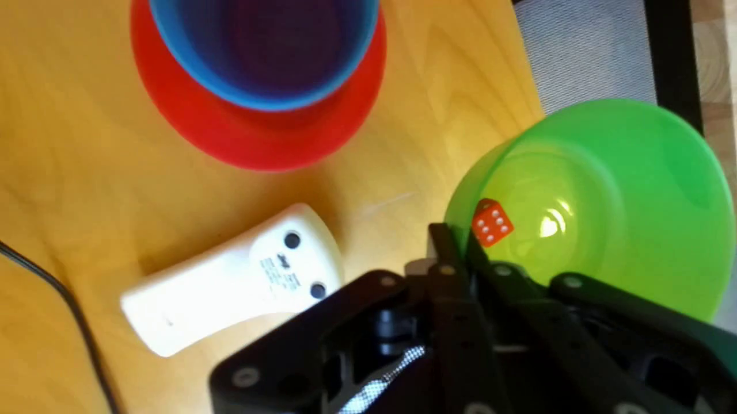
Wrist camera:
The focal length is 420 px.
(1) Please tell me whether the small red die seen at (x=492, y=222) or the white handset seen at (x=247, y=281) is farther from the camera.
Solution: The white handset, by depth.
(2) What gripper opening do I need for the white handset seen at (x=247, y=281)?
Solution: Somewhere near 0.049 m.
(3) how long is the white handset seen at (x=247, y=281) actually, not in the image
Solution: My estimate is 0.133 m.
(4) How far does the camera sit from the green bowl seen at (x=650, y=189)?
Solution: Maybe 0.191 m.
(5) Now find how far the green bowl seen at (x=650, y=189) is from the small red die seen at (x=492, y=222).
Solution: I get 0.072 m.
